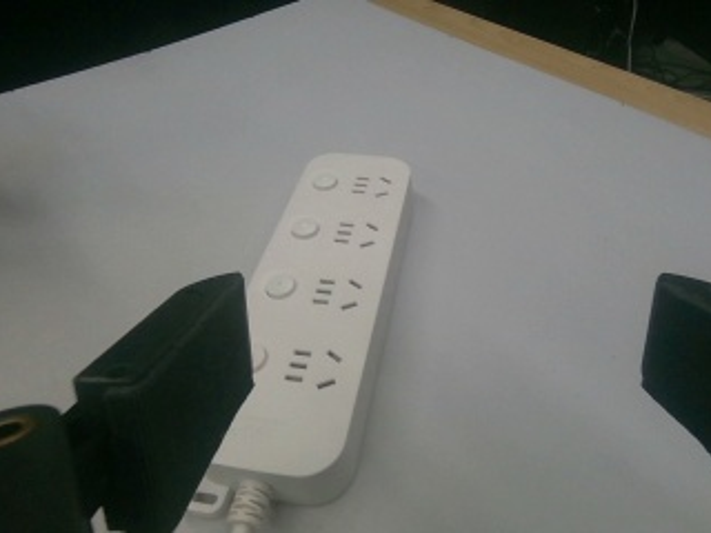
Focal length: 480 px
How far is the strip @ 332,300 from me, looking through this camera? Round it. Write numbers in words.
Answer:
Nine inches.
